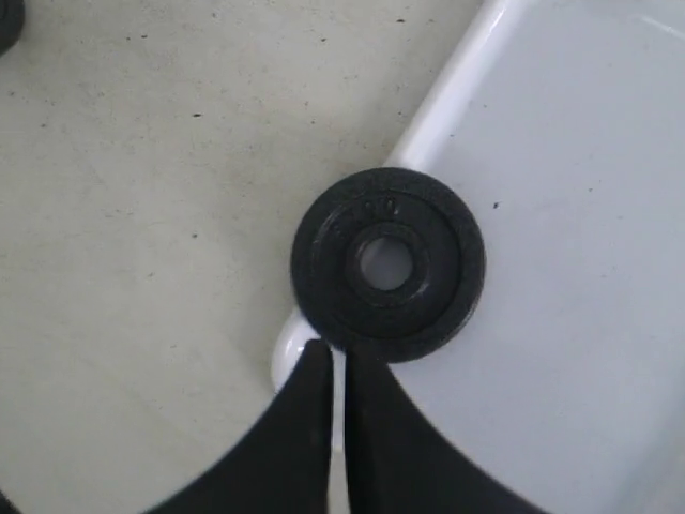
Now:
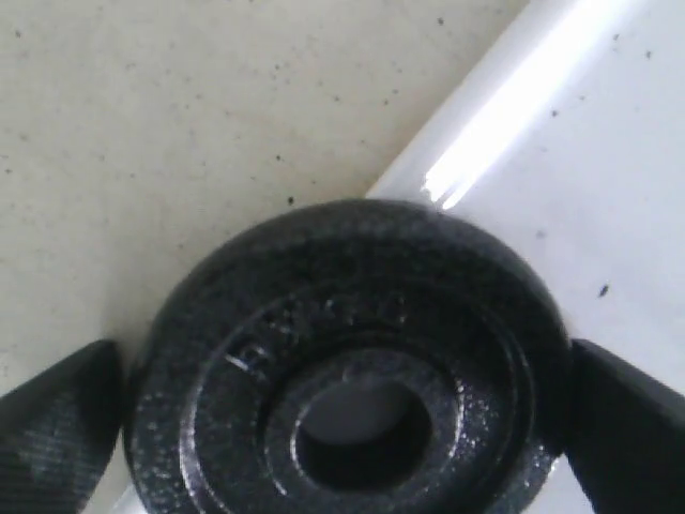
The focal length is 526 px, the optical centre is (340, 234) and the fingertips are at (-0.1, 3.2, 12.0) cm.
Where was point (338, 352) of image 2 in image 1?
[372, 224]
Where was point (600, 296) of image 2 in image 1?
[494, 208]
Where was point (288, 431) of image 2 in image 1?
[354, 257]
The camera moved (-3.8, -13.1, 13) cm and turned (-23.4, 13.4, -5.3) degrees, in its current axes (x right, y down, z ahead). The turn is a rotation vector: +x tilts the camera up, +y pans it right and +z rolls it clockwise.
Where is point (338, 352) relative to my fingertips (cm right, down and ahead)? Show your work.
Same point in image 1: (372, 224)
Lens distortion: small
With the camera's turn undone = (372, 224) rotated by (23.4, -13.4, 5.3) degrees = (255, -11)
Shift in y = -11 − 352 = -363 px
Pixels from centre = -11 − 234 = -245 px
Depth = (focal length × move down − pixels from centre × move ahead) / shift = (526 × (-13.1) − (-245) × 13) / (-363) = (-6890.6 − (-3185)) / (-363) = -3705.6 / (-363) = 10.2 cm
Right of the camera = (x − centre x) × depth / focal length = (338 − 340) × 10.2 / 526 = 0.0 cm
Down from the camera = (y − centre y) × depth / focal length = (352 − 234) × 10.2 / 526 = 2.3 cm
From the fingertips = (right, down, depth) − fingertips = (0.0, 2.3, 10.2) − (-0.1, 3.2, 12.0) = (0.1, -0.9, -1.8) cm
Is that point where the fingertips would close? maybe
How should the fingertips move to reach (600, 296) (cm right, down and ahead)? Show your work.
Same point in image 1: (494, 208)
Lens distortion: small
With the camera's turn undone = (494, 208) rotated by (23.4, -13.4, 5.3) degrees = (387, -9)
Shift in y = -9 − 296 = -305 px
Pixels from centre = -9 − 234 = -243 px
Depth = (focal length × move down − pixels from centre × move ahead) / shift = (526 × (-13.1) − (-243) × 13) / (-305) = (-6890.6 − (-3159)) / (-305) = -3731.6 / (-305) = 12.2 cm
Right of the camera = (x − centre x) × depth / focal length = (600 − 340) × 12.2 / 526 = 6.0 cm
Down from the camera = (y − centre y) × depth / focal length = (296 − 234) × 12.2 / 526 = 1.4 cm
From the fingertips = (right, down, depth) − fingertips = (6.0, 1.4, 12.2) − (-0.1, 3.2, 12.0) = (6.1, -1.8, 0.2) cm
Is that point where the fingertips would close? no
